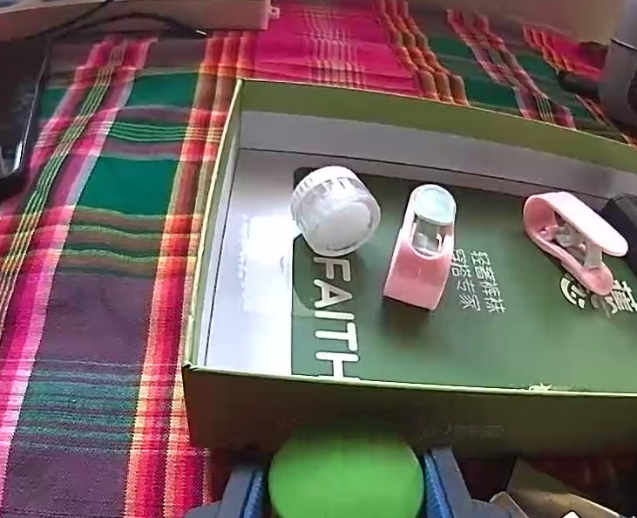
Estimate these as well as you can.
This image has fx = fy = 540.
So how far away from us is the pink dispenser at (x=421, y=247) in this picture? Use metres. 0.177m
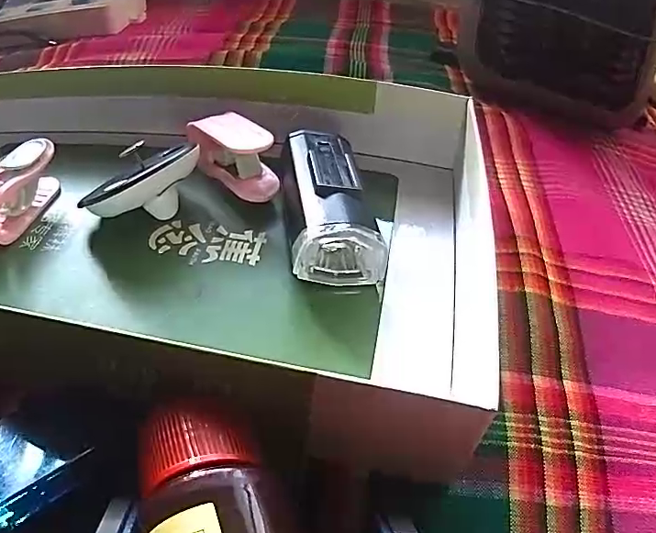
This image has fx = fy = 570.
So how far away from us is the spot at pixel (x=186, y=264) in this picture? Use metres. 0.179m
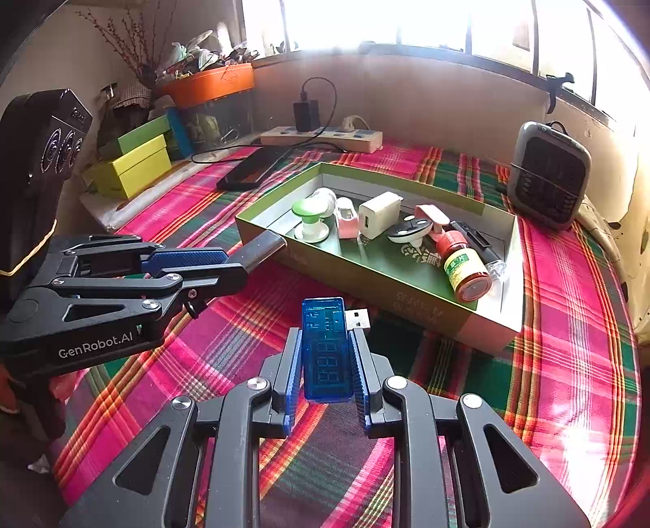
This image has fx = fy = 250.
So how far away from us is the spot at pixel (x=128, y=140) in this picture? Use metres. 0.362m
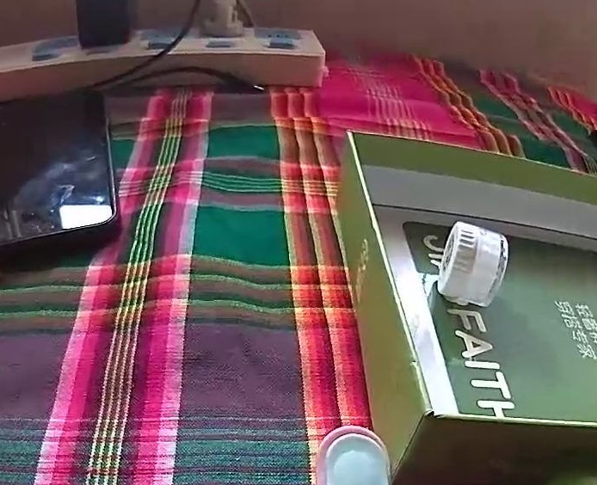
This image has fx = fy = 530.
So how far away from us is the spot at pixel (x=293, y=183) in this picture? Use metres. 0.247m
